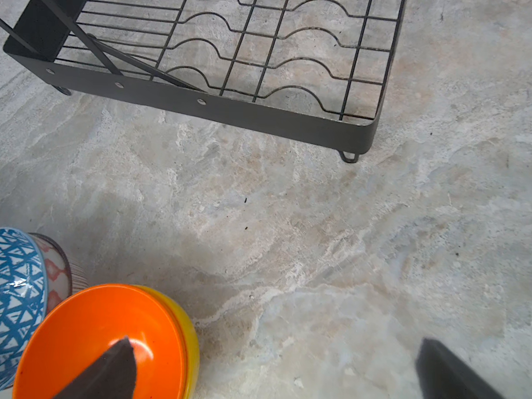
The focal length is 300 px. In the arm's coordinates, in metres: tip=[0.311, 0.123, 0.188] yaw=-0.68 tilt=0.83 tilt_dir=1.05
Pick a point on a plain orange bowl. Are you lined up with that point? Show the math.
Plain orange bowl: at (109, 312)
Spot straight below the gripper: (309, 321)
Offset right in the image ≈ -0.148 m
Offset up in the image ≈ 0.009 m
Image right, in the arm's axes = (cos(yaw), sin(yaw)) = (cos(-0.68), sin(-0.68)) = (0.778, -0.629)
Image up, in the arm's axes = (-sin(yaw), cos(yaw)) = (0.629, 0.778)
Move = offset right * image right + offset up * image up = -0.148 * (0.778, -0.629) + 0.009 * (0.629, 0.778) = (-0.109, 0.100) m
Target = tip + move = (0.311, 0.123) + (-0.109, 0.100) = (0.202, 0.223) m
Length of the move = sqrt((-0.109)^2 + 0.100^2) = 0.148 m
Lined up (within 0.02 m)? 0.148 >= 0.02, so no
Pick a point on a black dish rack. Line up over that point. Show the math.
Black dish rack: at (233, 22)
Spot straight below the gripper: (309, 321)
Offset right in the image ≈ -0.075 m
Offset up in the image ≈ 0.309 m
Image right, in the arm's axes = (cos(yaw), sin(yaw)) = (cos(-0.68), sin(-0.68)) = (0.778, -0.629)
Image up, in the arm's axes = (-sin(yaw), cos(yaw)) = (0.629, 0.778)
Move = offset right * image right + offset up * image up = -0.075 * (0.778, -0.629) + 0.309 * (0.629, 0.778) = (0.136, 0.288) m
Target = tip + move = (0.311, 0.123) + (0.136, 0.288) = (0.447, 0.411) m
Length of the move = sqrt(0.136^2 + 0.288^2) = 0.318 m
Lined up to begin with (within 0.02 m)? 0.318 >= 0.02, so no
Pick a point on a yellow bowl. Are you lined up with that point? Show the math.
Yellow bowl: at (191, 342)
Spot straight below the gripper: (309, 321)
Offset right in the image ≈ -0.086 m
Offset up in the image ≈ -0.010 m
Image right, in the arm's axes = (cos(yaw), sin(yaw)) = (cos(-0.68), sin(-0.68)) = (0.778, -0.629)
Image up, in the arm's axes = (-sin(yaw), cos(yaw)) = (0.629, 0.778)
Move = offset right * image right + offset up * image up = -0.086 * (0.778, -0.629) + (-0.010) * (0.629, 0.778) = (-0.073, 0.046) m
Target = tip + move = (0.311, 0.123) + (-0.073, 0.046) = (0.238, 0.169) m
Length of the move = sqrt((-0.073)^2 + 0.046^2) = 0.086 m
Lined up (within 0.02 m)? 0.086 >= 0.02, so no
